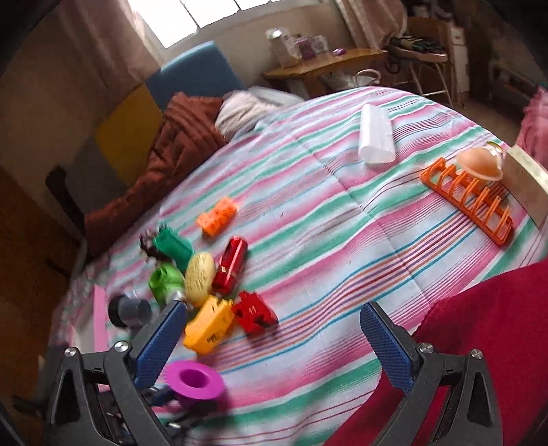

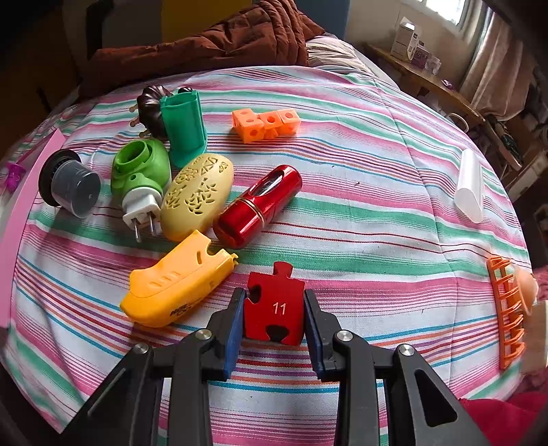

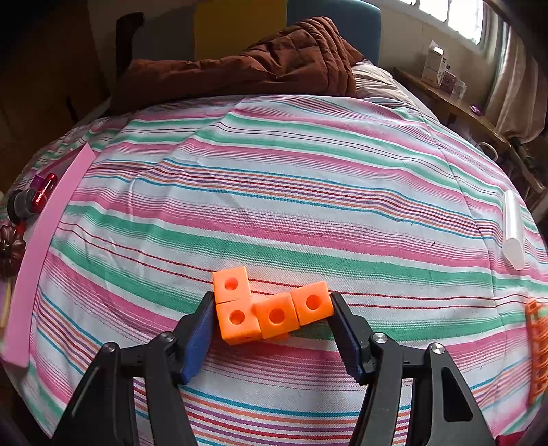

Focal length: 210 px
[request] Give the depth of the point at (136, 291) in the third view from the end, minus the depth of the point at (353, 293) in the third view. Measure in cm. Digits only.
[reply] 18.6
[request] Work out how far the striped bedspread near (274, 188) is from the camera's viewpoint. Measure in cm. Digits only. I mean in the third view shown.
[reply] 17.5
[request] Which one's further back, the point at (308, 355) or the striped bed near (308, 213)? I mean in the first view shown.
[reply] striped bed near (308, 213)
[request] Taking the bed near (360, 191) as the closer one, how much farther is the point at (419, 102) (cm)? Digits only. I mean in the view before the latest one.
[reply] 13.8
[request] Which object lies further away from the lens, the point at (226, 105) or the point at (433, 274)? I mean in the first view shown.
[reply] point at (226, 105)
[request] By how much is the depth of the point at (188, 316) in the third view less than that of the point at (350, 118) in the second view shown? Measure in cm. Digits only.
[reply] 13.0
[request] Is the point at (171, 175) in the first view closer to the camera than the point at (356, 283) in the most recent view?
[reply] No.
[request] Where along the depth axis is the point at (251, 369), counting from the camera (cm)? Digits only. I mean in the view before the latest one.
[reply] 10.1
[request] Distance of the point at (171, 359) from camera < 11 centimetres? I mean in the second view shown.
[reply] Yes.
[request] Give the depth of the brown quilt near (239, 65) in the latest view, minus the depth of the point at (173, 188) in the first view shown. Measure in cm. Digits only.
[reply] -20.2
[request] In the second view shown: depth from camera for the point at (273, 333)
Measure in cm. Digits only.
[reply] 9.9
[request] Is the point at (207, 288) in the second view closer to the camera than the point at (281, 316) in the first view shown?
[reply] Yes.
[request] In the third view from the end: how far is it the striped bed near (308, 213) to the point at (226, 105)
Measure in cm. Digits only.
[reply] 57.6
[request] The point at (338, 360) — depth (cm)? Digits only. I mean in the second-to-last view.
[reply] 6.8
